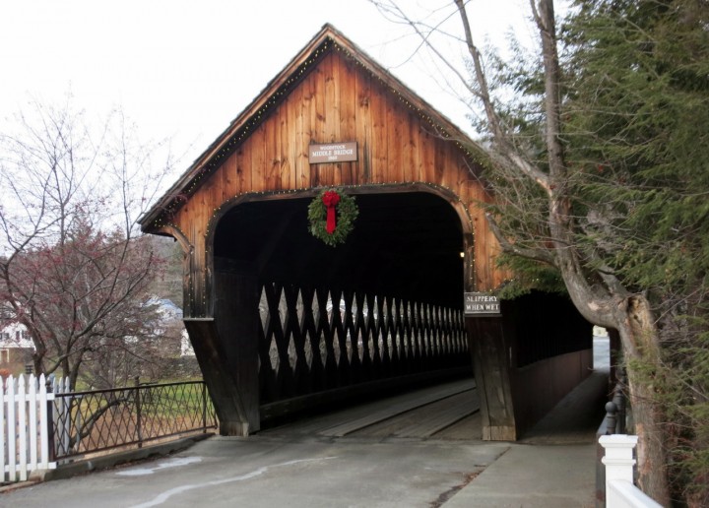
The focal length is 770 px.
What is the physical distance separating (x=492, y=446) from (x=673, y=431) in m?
5.07

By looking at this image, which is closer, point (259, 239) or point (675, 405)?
point (675, 405)

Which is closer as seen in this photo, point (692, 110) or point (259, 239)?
point (692, 110)

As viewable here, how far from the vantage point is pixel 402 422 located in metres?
13.7

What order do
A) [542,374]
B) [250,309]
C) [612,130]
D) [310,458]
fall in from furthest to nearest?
[542,374]
[250,309]
[310,458]
[612,130]

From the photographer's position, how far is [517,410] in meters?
11.1

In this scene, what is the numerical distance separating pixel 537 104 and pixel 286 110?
445cm

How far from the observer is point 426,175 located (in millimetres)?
10258

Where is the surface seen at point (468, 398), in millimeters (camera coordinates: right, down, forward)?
(2732, 3466, 18578)

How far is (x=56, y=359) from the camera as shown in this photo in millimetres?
11602

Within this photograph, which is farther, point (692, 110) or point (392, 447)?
point (392, 447)

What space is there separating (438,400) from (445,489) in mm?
10171

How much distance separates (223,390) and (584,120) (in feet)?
24.7

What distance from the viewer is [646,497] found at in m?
3.32

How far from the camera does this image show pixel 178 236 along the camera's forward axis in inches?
446

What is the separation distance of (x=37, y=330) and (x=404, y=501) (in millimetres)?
5613

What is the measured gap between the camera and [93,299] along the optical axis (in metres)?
11.7

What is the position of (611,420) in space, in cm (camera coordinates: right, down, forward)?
(187, 121, 562)

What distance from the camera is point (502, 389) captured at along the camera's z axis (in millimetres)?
10641

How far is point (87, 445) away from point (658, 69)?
9323 millimetres

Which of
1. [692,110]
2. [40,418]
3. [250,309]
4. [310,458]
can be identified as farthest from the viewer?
[250,309]

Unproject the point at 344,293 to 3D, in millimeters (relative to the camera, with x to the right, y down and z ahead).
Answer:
(-225, 866, 16797)

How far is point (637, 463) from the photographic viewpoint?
19.0 feet
